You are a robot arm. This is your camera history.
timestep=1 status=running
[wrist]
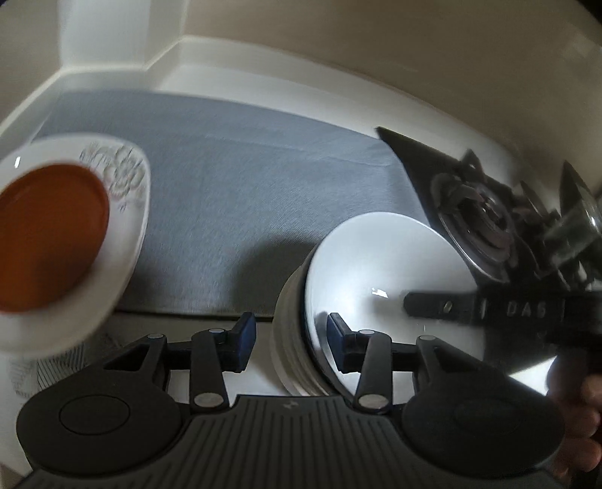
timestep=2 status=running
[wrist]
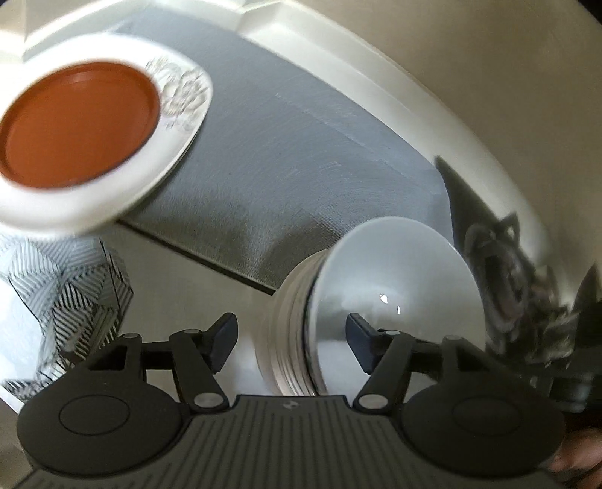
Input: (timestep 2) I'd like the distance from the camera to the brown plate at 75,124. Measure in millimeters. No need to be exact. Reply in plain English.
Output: Approximately 152 millimetres.
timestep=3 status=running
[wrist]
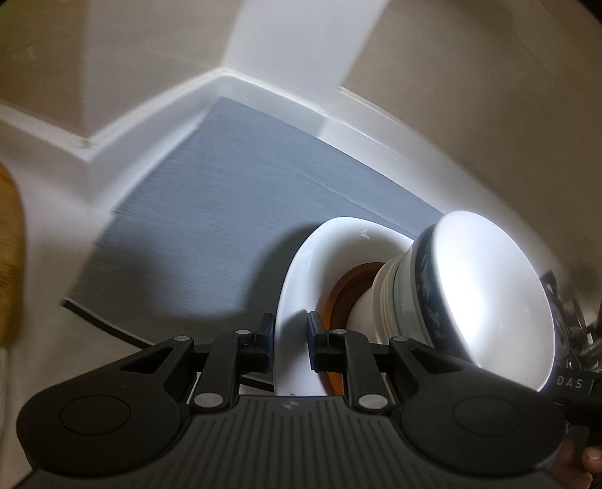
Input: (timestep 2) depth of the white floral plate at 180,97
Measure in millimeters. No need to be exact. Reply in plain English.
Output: It's roughly 191 millimetres from the lens.
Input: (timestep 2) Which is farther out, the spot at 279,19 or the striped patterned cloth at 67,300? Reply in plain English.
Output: The spot at 279,19, I'd say.
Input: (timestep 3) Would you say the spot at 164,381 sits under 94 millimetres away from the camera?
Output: Yes
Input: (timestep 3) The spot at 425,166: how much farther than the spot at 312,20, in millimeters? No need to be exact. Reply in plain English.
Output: 213 millimetres.
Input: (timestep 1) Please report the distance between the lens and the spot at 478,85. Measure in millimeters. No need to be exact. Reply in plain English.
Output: Maybe 398 millimetres.
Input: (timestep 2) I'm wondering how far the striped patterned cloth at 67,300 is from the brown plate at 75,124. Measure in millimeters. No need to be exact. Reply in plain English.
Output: Somewhere around 136 millimetres.
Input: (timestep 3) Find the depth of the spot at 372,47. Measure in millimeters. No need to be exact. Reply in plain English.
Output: 324 millimetres.
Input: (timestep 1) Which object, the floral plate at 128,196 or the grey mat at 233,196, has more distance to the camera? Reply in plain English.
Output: It would be the grey mat.
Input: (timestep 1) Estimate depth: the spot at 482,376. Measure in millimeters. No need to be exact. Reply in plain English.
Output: That's 62 millimetres.
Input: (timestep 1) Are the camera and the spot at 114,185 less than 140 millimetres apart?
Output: No
